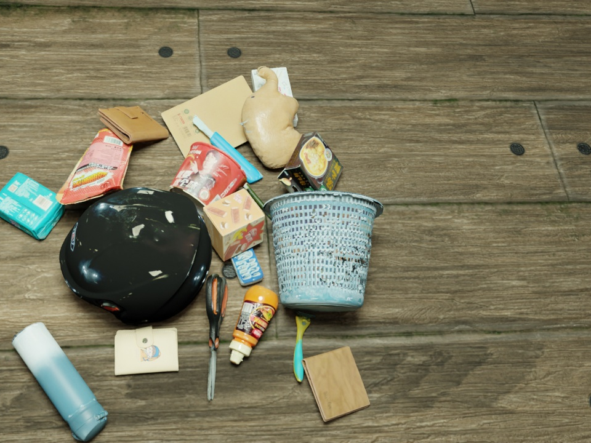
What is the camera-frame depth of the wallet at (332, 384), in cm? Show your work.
Opposite edges: (324, 352), (347, 414)
Real size across the view ≈ 12.0 cm
Size in pixels = √((347 - 324)² + (414 - 352)²) = 66 px
Focal length ≈ 560 px
Depth = focal length · real size / size in pixels = 560 · 12.0 / 66 = 101.8 cm
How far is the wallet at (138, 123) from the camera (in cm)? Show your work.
Opposite edges: (98, 109), (168, 136)
Real size across the view ≈ 16.0 cm
Size in pixels = √((168 - 98)² + (136 - 109)²) = 75 px
Depth = focal length · real size / size in pixels = 560 · 16.0 / 75 = 119.5 cm
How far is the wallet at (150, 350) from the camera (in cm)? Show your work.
Opposite edges: (114, 352), (178, 352)
Real size across the view ≈ 11.7 cm
Size in pixels = 178 - 114 = 64 px
Depth = focal length · real size / size in pixels = 560 · 11.7 / 64 = 102.4 cm
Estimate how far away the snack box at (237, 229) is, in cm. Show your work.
Opposite edges: (210, 236), (262, 210)
Real size across the view ≈ 11.5 cm
Size in pixels = √((262 - 210)² + (236 - 210)²) = 58 px
Depth = focal length · real size / size in pixels = 560 · 11.5 / 58 = 111.0 cm
